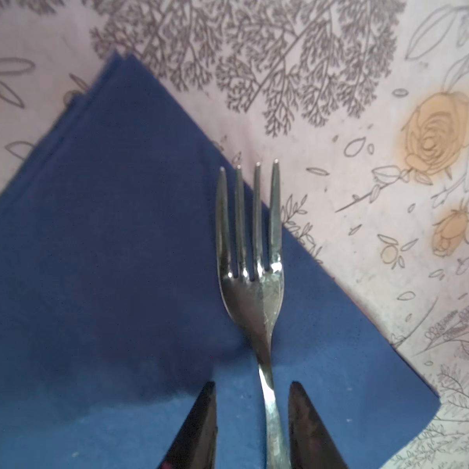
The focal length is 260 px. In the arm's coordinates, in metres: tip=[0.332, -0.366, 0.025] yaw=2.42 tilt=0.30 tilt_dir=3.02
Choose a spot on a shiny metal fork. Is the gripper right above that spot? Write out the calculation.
Shiny metal fork: at (251, 292)
Going straight down, the gripper lands at: (245, 375)
Gap right in the picture ≈ 0.002 m
Gap up in the picture ≈ 0.035 m
Picture right, in the arm's axes = (cos(yaw), sin(yaw)) = (cos(2.42), sin(2.42)) = (-0.751, 0.661)
Picture up, in the arm's axes = (-sin(yaw), cos(yaw)) = (-0.661, -0.751)
Move = gap right * picture right + gap up * picture up = 0.002 * (-0.751, 0.661) + 0.035 * (-0.661, -0.751) = (-0.025, -0.025) m
New position = tip + move = (0.332, -0.366) + (-0.025, -0.025) = (0.307, -0.391) m
Length of the move = sqrt((-0.025)^2 + (-0.025)^2) = 0.035 m
Lined up (within 0.02 m)? 0.035 >= 0.02, so no
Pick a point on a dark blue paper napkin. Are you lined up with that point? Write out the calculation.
Dark blue paper napkin: at (72, 264)
Going straight down, the gripper lands at: (245, 375)
Gap right in the picture ≈ -0.051 m
Gap up in the picture ≈ 0.048 m
Picture right, in the arm's axes = (cos(yaw), sin(yaw)) = (cos(2.42), sin(2.42)) = (-0.751, 0.661)
Picture up, in the arm's axes = (-sin(yaw), cos(yaw)) = (-0.661, -0.751)
Move = gap right * picture right + gap up * picture up = -0.051 * (-0.751, 0.661) + 0.048 * (-0.661, -0.751) = (0.007, -0.070) m
New position = tip + move = (0.332, -0.366) + (0.007, -0.070) = (0.339, -0.436) m
Length of the move = sqrt(0.007^2 + (-0.070)^2) = 0.070 m
Lined up (within 0.02 m)? 0.070 >= 0.02, so no
